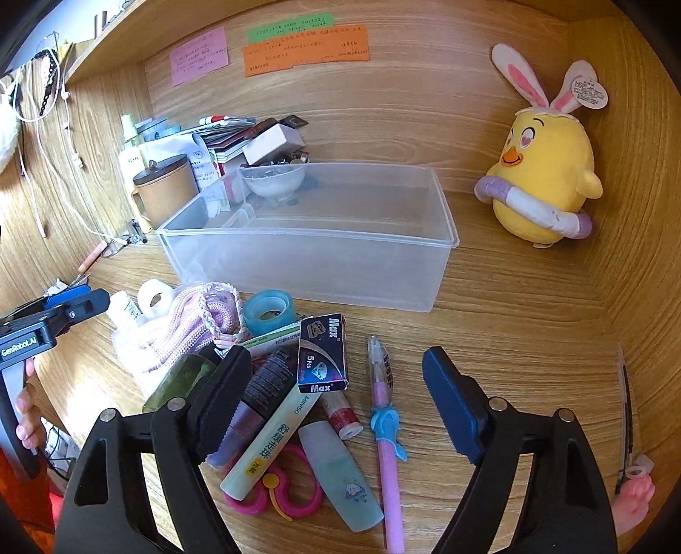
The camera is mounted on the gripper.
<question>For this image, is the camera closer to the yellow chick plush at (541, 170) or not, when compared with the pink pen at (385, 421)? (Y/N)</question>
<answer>N</answer>
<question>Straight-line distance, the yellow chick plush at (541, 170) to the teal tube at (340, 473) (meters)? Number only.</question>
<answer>0.314</answer>
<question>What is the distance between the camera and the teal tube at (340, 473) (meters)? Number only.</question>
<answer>0.114</answer>
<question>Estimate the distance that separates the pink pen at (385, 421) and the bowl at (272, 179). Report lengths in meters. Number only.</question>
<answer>0.309</answer>
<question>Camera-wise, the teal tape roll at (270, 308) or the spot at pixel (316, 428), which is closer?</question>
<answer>spot at pixel (316, 428)</answer>
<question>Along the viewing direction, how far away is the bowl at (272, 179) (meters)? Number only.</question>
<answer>0.324</answer>
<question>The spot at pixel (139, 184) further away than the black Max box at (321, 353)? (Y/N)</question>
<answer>Y</answer>
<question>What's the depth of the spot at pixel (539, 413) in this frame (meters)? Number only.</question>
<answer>0.128</answer>
